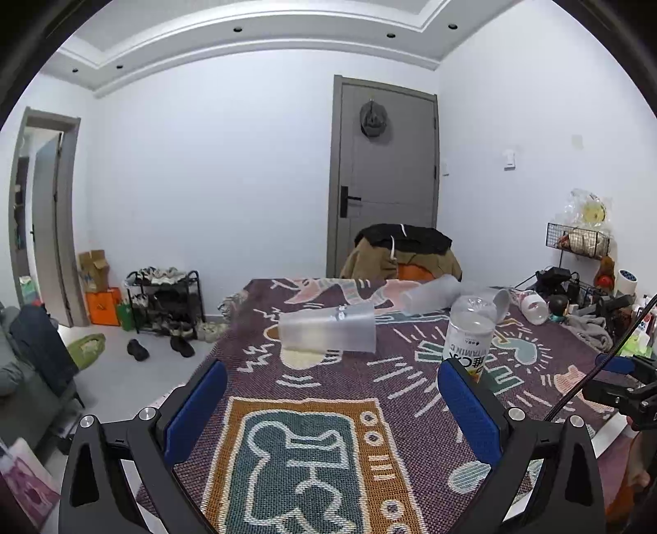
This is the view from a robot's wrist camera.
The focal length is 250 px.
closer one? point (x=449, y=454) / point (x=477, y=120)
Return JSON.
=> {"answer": "point (x=449, y=454)"}
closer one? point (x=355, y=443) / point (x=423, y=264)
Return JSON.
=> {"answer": "point (x=355, y=443)"}
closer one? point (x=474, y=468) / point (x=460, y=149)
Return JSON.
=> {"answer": "point (x=474, y=468)"}
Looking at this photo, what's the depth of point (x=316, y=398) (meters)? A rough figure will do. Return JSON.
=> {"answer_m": 0.30}
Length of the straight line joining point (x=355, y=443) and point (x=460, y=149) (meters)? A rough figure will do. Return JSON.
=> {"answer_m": 1.91}
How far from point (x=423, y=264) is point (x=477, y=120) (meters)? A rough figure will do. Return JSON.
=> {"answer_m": 1.09}
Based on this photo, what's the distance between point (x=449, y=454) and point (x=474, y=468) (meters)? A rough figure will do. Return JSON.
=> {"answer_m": 0.03}
